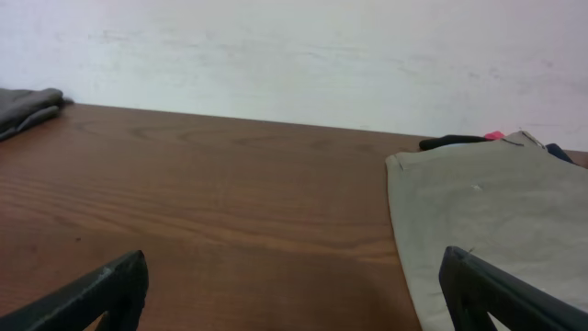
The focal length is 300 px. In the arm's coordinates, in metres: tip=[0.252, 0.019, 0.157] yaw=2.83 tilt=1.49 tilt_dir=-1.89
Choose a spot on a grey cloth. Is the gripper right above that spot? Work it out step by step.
Grey cloth: pixel (489, 198)
Where the gripper would land: below the picture
Gap right in the picture ≈ 0.242 m
Gap up in the picture ≈ 0.228 m
Picture right, in the arm's axes = (cos(yaw), sin(yaw)) = (cos(2.83), sin(2.83)) = (-0.952, 0.307)
Picture up, in the arm's axes = (-sin(yaw), cos(yaw)) = (-0.307, -0.952)
Move = gap right × picture right + gap up × picture up = 0.242 × (-0.952, 0.307) + 0.228 × (-0.307, -0.952) = (-0.300, -0.143) m
New position = tip + move = (0.252, 0.019) + (-0.300, -0.143) = (-0.048, -0.124) m
Distance to move = √((-0.300)² + (-0.143)²) = 0.332 m
Lined up (within 0.02 m)? 0.332 ≥ 0.02, so no
